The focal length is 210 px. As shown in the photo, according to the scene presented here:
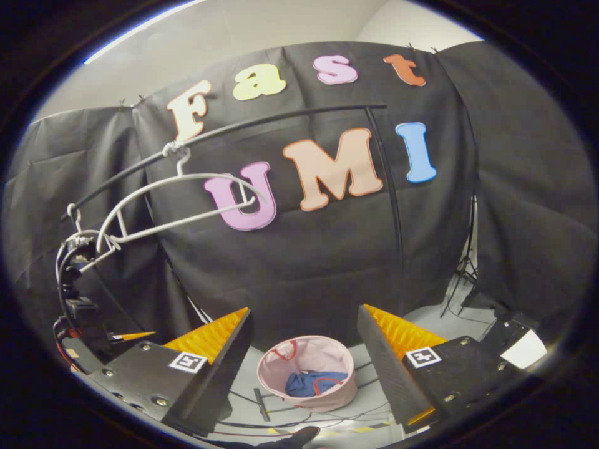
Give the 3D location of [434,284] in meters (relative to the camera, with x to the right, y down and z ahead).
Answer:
(0.880, 0.441, 1.034)

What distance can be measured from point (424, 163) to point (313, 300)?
92.0cm

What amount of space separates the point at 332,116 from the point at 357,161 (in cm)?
23.5

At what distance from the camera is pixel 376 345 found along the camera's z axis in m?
0.10

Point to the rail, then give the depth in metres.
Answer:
(276, 117), 0.363 metres

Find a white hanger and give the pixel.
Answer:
(177, 199)

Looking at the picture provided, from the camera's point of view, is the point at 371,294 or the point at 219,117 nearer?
the point at 219,117

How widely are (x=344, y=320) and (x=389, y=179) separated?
0.88 metres

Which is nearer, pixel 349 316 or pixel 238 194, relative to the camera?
pixel 238 194

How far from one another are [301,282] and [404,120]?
98.2 centimetres

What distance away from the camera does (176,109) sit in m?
0.67

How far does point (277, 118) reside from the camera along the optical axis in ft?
1.20

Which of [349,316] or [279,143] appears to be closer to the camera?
[279,143]

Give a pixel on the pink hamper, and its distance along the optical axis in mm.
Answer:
(333,358), 744 mm

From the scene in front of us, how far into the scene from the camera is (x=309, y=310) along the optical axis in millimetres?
942

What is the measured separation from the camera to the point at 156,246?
818 mm

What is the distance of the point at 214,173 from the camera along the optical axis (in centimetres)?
76.1

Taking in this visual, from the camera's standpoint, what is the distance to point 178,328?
76.5cm

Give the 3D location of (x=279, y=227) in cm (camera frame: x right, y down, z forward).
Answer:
(-8.2, 1.6, 82.7)

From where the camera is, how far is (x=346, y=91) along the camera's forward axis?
2.236 ft
